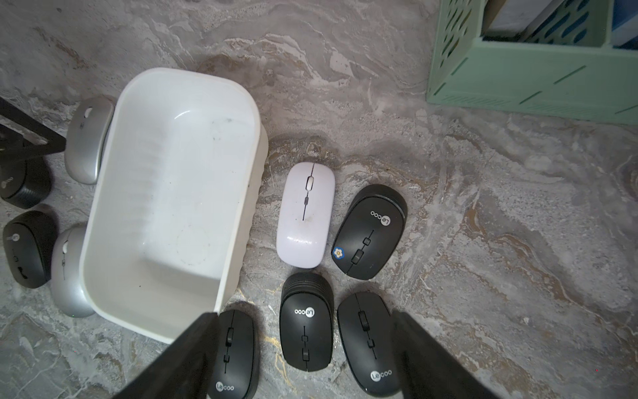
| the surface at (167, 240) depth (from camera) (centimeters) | 28.9 |
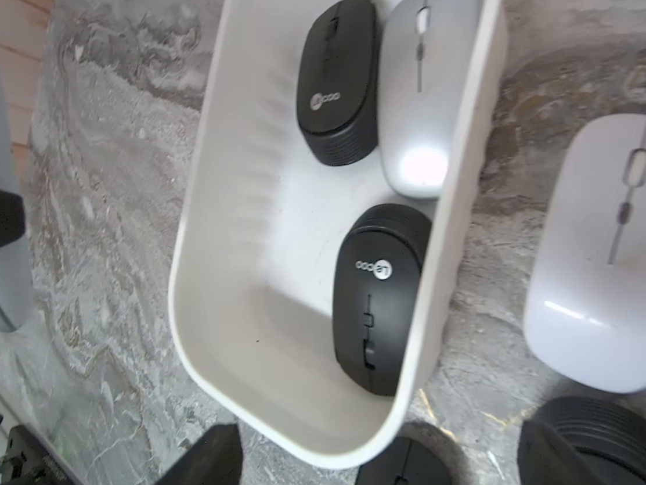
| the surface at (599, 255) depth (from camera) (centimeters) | 14.5 |
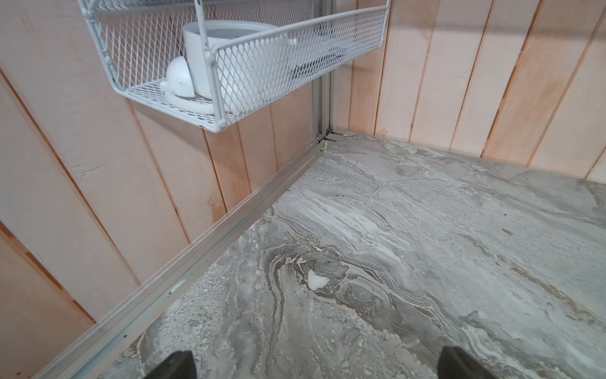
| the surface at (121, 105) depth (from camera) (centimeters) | 24.8 |
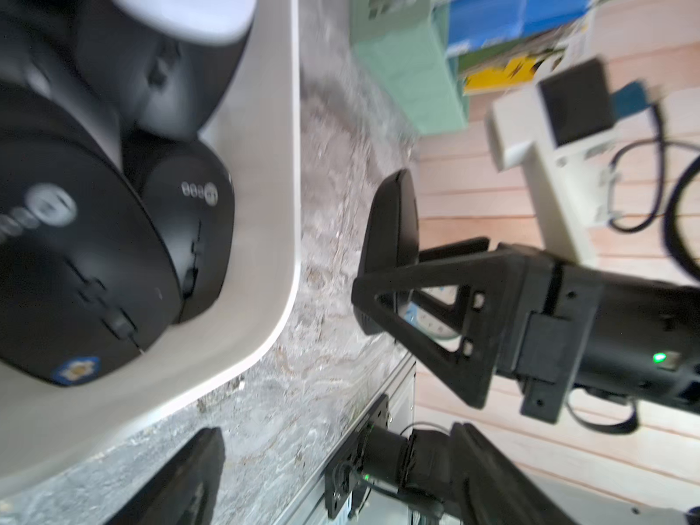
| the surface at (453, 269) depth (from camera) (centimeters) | 13.4 |
